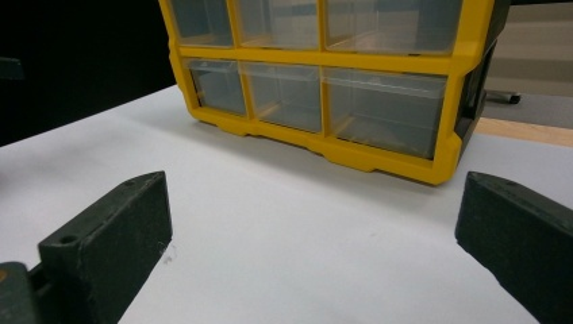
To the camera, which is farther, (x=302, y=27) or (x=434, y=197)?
(x=302, y=27)

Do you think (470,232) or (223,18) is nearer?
(470,232)

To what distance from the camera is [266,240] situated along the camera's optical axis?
0.244 meters

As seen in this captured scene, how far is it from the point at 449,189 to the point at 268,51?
0.770 feet

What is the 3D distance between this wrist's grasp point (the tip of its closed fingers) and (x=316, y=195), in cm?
17.9

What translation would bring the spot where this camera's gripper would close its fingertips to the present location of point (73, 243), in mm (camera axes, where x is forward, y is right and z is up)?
(-56, -50, -9)

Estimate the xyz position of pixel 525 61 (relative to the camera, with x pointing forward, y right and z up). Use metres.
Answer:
(0.988, 0.811, 0.341)

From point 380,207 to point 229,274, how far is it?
141 millimetres

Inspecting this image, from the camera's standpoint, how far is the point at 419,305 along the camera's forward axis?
0.182 metres

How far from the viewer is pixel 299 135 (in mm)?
355

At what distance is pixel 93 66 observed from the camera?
3.870 feet

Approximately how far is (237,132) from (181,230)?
18.9 cm

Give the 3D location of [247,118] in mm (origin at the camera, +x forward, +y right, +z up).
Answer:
(406, -52, 60)

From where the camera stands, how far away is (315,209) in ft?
0.889

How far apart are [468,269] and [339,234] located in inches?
3.62

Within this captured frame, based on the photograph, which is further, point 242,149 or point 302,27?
point 242,149

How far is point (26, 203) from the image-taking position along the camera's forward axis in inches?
13.22

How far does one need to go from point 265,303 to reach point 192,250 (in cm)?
8.3

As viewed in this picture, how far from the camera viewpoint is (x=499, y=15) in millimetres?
239

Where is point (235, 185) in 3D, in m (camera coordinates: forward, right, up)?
(0.318, -0.054, -0.026)

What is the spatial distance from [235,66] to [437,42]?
23.0 cm

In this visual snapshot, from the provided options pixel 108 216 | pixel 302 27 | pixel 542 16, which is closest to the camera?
pixel 108 216

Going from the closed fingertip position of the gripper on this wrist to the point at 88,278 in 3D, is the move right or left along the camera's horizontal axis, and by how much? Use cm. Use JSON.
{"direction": "left", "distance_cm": 4.8}

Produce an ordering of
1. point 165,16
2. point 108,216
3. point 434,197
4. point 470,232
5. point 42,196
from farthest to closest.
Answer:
point 165,16 > point 42,196 > point 434,197 > point 470,232 > point 108,216

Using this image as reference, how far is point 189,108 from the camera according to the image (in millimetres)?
476

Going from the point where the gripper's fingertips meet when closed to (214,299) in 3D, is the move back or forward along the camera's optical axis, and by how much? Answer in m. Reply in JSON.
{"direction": "forward", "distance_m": 0.091}

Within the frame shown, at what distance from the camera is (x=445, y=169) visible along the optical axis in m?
0.257
